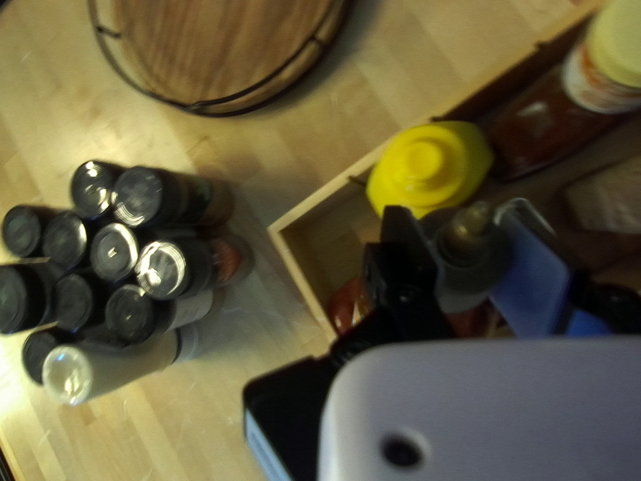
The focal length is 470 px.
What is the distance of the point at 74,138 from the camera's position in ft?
1.516

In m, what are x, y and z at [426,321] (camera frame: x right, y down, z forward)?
(0.025, 0.020, 0.117)

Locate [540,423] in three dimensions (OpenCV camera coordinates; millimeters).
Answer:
(33, 28, 76)

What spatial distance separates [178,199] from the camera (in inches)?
12.84

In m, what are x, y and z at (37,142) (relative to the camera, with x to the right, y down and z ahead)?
(-0.307, -0.106, 0.476)

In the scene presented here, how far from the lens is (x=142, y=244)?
12.68 inches

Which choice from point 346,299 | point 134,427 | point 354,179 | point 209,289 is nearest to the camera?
point 354,179

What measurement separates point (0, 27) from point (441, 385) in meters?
0.613

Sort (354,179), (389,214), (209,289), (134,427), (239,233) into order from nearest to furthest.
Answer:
(389,214), (354,179), (209,289), (239,233), (134,427)

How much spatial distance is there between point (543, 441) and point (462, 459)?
0.040 feet

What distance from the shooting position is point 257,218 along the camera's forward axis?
411 millimetres

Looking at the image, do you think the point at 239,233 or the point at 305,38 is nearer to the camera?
the point at 305,38

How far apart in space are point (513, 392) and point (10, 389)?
1.911 feet

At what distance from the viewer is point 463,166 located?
0.226 meters

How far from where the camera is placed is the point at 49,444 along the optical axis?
1.585 feet

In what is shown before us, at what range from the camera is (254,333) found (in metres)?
0.415

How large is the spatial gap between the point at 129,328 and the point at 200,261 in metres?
0.072

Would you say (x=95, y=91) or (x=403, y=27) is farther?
(x=95, y=91)

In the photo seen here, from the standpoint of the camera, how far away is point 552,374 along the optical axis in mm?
88

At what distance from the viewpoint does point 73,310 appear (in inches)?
13.30

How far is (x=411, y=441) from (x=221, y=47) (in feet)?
1.254

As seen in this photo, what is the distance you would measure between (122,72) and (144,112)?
0.042 m
